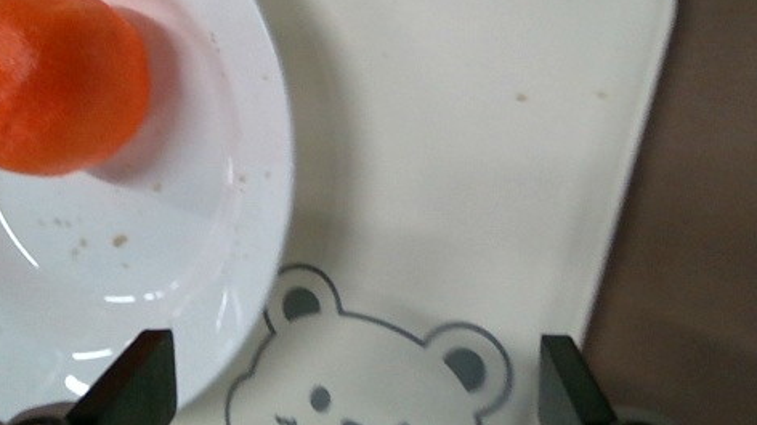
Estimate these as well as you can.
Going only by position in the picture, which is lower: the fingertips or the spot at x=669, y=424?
The spot at x=669, y=424.
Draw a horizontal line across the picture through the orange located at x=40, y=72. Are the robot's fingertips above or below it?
Below.
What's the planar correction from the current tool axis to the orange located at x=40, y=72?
11.3cm left / 7.1cm up.
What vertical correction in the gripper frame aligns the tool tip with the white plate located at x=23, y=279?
3.1cm down.
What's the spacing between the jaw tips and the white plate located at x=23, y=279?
21.7cm.
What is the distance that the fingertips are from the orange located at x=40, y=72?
14.6cm.
